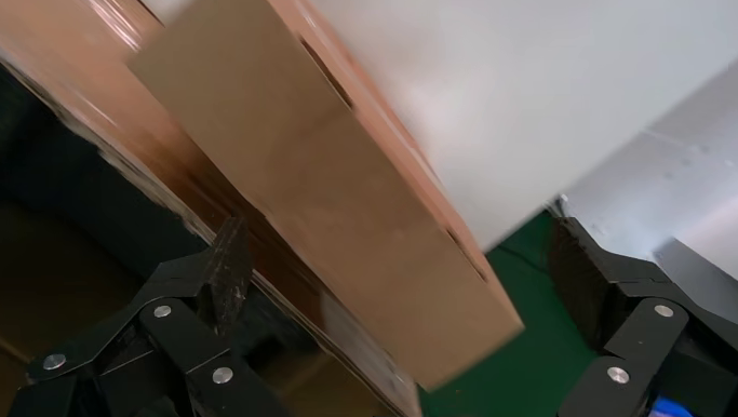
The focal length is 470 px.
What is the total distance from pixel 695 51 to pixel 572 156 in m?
0.132

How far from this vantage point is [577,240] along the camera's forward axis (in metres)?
0.142

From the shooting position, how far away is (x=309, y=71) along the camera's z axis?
0.153 meters

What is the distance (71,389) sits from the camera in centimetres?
8.5

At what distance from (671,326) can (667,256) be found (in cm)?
91.0

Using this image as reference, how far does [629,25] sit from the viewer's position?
1.293 ft

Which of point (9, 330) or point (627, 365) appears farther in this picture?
point (9, 330)

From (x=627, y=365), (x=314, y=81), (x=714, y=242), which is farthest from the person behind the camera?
(x=714, y=242)

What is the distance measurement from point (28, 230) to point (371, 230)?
45.1 centimetres

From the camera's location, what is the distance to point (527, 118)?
42.5 centimetres

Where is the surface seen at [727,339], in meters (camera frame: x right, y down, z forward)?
(0.075, 0.028, 0.099)

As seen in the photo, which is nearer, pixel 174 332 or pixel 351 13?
pixel 174 332

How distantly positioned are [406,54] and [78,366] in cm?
35.5

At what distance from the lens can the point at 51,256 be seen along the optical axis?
0.467 m

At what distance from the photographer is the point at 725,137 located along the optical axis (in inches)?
33.38

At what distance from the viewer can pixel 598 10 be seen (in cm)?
38.7

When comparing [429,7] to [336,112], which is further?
[429,7]

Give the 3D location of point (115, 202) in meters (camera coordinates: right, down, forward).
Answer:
(-0.256, -0.006, 0.468)

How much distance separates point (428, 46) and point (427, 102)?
47mm

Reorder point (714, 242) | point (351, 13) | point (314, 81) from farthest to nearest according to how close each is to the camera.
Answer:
point (714, 242), point (351, 13), point (314, 81)

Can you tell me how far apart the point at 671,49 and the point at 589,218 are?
0.529 meters

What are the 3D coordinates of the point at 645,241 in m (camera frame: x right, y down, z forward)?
(0.533, 0.063, 0.909)

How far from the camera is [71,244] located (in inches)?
19.18
